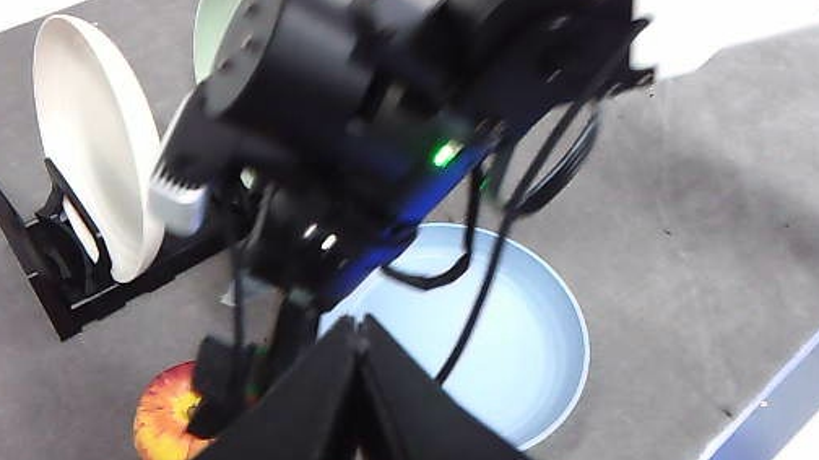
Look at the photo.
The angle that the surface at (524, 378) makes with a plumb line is 88°.
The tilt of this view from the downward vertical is 39°.
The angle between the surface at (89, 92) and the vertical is 15°.
